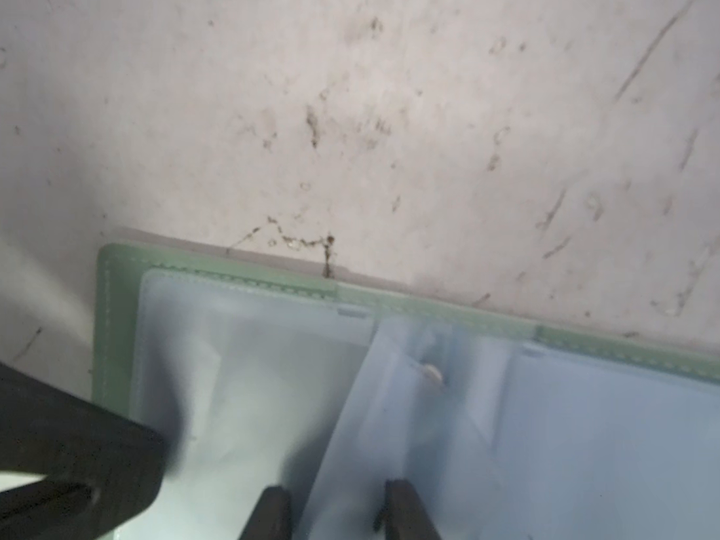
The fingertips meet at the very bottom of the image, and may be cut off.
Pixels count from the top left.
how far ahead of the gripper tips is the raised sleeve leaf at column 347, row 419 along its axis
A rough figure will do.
approx. 1 cm

